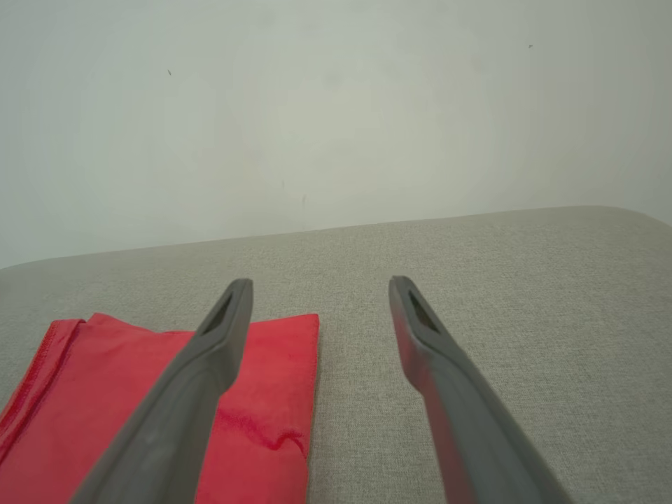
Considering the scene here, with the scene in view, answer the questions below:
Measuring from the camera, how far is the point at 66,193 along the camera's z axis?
699 mm

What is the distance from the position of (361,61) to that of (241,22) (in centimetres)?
19.6

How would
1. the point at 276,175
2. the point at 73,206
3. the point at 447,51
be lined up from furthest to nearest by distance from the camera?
the point at 73,206 → the point at 276,175 → the point at 447,51

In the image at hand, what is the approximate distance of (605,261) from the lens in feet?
1.06

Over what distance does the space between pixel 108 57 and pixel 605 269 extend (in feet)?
2.53

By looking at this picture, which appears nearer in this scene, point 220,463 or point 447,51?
point 220,463

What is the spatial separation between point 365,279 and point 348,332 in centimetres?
7.8

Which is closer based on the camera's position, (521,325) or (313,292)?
(521,325)

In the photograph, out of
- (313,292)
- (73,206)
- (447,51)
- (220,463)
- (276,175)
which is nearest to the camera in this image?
(220,463)

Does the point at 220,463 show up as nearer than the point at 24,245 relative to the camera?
Yes

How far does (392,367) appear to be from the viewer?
235 mm

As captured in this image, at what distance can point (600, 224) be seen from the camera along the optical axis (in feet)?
1.32

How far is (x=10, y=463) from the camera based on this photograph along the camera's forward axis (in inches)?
7.04

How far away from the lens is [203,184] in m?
0.66

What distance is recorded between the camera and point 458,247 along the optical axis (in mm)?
376

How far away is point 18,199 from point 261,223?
534mm

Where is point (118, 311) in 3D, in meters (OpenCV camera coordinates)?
(-0.224, 0.061, 0.346)

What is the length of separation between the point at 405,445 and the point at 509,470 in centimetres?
15.4

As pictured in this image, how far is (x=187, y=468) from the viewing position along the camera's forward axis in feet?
0.20

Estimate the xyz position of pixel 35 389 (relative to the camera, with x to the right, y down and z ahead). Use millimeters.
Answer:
(-207, 94, 222)

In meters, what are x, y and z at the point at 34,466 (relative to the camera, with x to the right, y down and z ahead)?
(-0.172, 0.122, 0.178)

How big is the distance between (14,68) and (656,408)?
38.20 inches

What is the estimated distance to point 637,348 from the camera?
0.22 m
